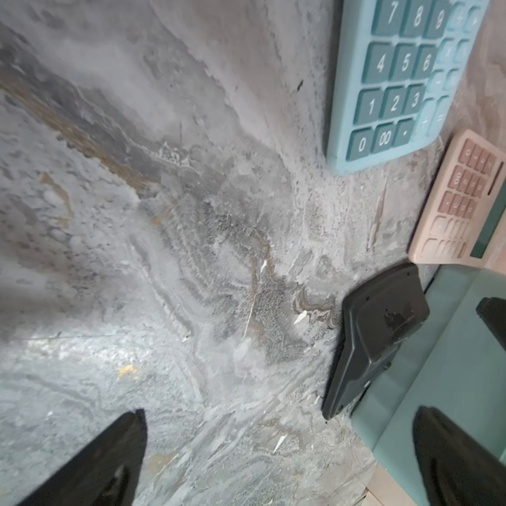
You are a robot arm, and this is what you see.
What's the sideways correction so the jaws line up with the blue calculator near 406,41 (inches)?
right by 2.4
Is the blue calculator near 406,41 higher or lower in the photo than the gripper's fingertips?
higher
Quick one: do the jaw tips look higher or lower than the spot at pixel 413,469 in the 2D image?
higher
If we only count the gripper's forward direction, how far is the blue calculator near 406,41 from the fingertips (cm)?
10.3
